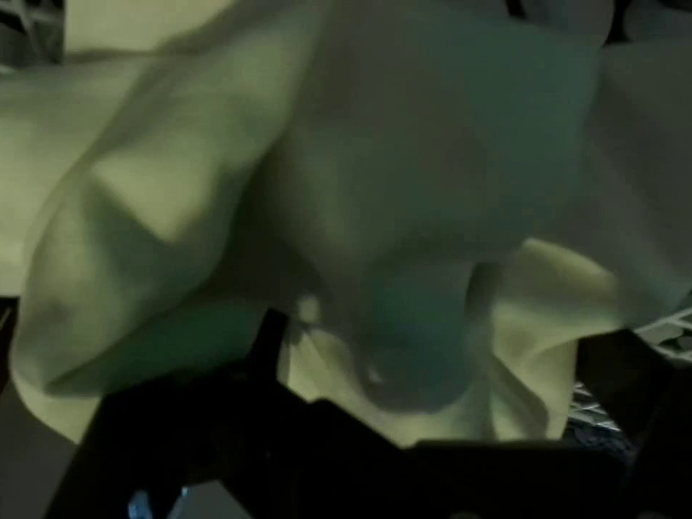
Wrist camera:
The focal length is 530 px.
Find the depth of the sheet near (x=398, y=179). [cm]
11.2
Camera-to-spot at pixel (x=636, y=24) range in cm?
26.9
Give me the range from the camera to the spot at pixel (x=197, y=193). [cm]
10.0
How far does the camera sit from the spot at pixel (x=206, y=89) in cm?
9.8
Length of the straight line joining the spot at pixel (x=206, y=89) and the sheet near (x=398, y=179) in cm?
4.3
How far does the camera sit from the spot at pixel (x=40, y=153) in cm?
11.5
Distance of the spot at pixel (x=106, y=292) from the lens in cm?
10.0
